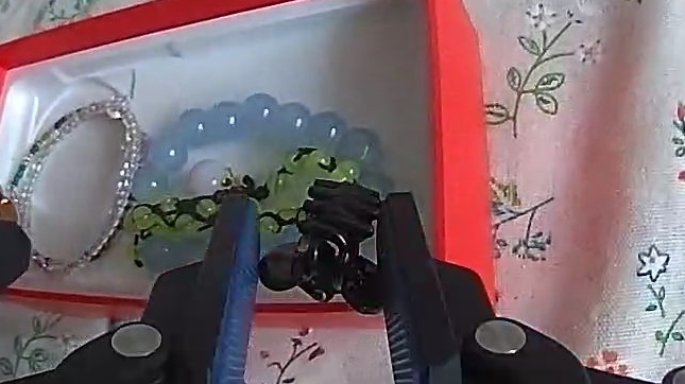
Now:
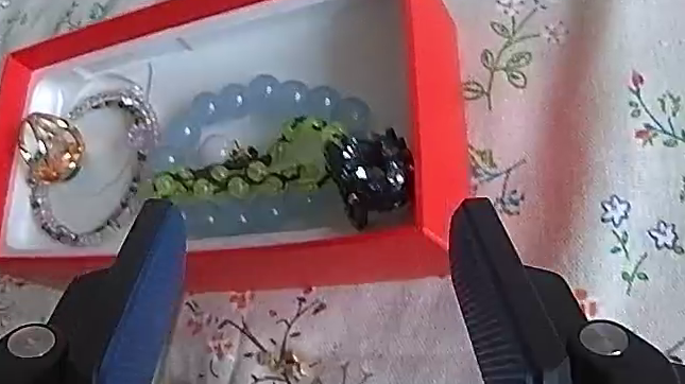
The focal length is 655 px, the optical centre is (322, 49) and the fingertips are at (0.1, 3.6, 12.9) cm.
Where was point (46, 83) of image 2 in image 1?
[21, 85]
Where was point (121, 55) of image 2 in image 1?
[104, 59]
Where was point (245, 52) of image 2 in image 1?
[241, 64]
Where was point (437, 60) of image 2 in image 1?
[458, 79]
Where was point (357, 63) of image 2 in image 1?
[369, 85]
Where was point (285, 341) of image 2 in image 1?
out of view
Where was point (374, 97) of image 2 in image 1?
[387, 127]
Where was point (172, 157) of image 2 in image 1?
[155, 182]
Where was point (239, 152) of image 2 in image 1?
[233, 181]
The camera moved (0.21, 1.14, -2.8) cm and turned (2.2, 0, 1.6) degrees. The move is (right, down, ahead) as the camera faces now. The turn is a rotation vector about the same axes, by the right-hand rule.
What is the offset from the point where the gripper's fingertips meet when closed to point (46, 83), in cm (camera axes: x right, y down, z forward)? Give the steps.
In image 1: (21, 85)
Lens distortion: significant, but it mostly cancels in the depth
Without the rotation = (21, 85) rotated by (-2.2, 0, -1.6) degrees = (22, 119)
Disparity in y = 119 - 83 = 36 px
Pixels from centre = 119 - 49 = 70 px
Depth = (focal length · move down - pixels from centre · move ahead) / disparity = (655 · 1.14 - 70 · (-2.8)) / 36 = (746.7 - (-196)) / 36 = 942.7 / 36 = 26.2 cm
Right of the camera ≈ -11.8 cm
Down from the camera ≈ 1.4 cm
From the fingertips = (right, down, depth) - fingertips = (-11.8, 1.4, 26.2) - (0.1, 3.6, 12.9) = (-11.9, -2.2, 13.3) cm
Between the fingers? no
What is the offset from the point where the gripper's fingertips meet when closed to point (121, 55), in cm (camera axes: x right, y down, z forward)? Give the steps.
In image 1: (104, 59)
Lens distortion: small
Without the rotation = (104, 59) rotated by (-2.2, 0, -1.6) degrees = (104, 90)
Disparity in y = 90 - 55 = 35 px
Pixels from centre = 90 - 49 = 41 px
Depth = (focal length · move down - pixels from centre · move ahead) / disparity = (655 · 1.14 - 41 · (-2.8)) / 35 = (746.7 - (-114.8)) / 35 = 861.5 / 35 = 24.6 cm
Right of the camera ≈ -7.8 cm
Down from the camera ≈ 0.2 cm
From the fingertips = (right, down, depth) - fingertips = (-7.8, 0.2, 24.6) - (0.1, 3.6, 12.9) = (-7.9, -3.4, 11.7) cm
Between the fingers? no
